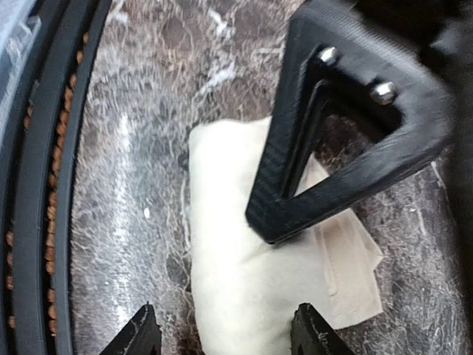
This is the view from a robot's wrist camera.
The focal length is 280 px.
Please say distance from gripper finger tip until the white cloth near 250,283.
21mm
